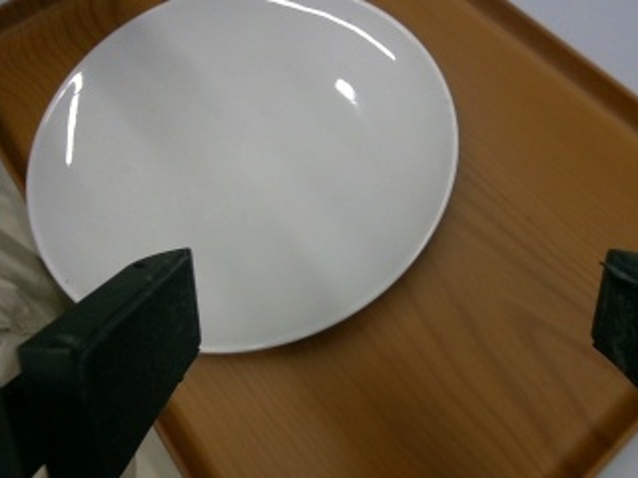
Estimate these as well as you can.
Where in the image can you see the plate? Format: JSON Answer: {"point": [244, 170]}
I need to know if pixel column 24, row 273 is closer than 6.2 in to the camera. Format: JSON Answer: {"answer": false}
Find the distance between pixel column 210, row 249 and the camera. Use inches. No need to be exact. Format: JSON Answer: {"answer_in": 8}
